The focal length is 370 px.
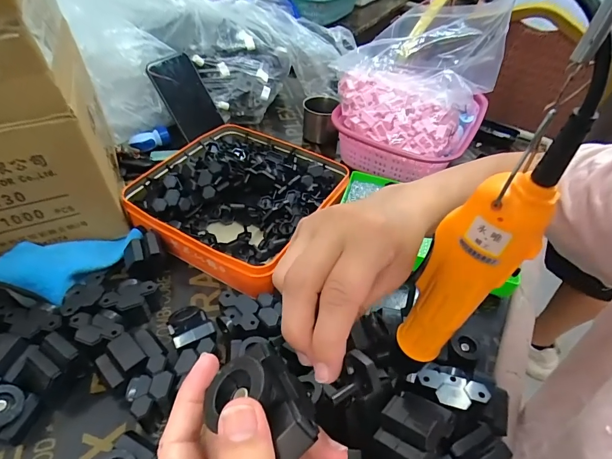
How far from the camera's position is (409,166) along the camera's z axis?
1.886 ft

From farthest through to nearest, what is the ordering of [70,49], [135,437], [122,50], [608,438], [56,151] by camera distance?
[122,50] → [70,49] → [56,151] → [135,437] → [608,438]

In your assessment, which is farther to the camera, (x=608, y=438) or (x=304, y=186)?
(x=304, y=186)

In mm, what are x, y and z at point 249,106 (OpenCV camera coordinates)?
(-108, -236, 708)

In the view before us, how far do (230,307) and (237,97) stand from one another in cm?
44.2

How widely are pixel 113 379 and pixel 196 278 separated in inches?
5.99

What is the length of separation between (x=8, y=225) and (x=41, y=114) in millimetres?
145

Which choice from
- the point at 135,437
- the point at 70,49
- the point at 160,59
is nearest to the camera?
the point at 135,437

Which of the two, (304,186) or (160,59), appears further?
(160,59)

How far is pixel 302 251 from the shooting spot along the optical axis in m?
0.19

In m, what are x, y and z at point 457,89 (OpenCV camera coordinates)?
(0.234, -0.216, 0.569)

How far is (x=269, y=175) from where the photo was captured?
20.11 inches

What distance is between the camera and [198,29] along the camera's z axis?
669 millimetres

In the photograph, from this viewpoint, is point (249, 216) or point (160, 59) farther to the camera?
point (160, 59)

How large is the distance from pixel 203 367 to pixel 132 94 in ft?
1.83

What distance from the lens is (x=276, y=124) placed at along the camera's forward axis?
758 millimetres

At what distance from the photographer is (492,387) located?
1.165 feet

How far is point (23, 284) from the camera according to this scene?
0.40 meters

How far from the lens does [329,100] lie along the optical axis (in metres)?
0.72

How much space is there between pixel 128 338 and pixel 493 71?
64.3 cm

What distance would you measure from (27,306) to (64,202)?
0.388ft

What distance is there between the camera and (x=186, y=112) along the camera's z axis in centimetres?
64.7

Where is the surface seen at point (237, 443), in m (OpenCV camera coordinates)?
(-0.025, 0.078, 0.134)
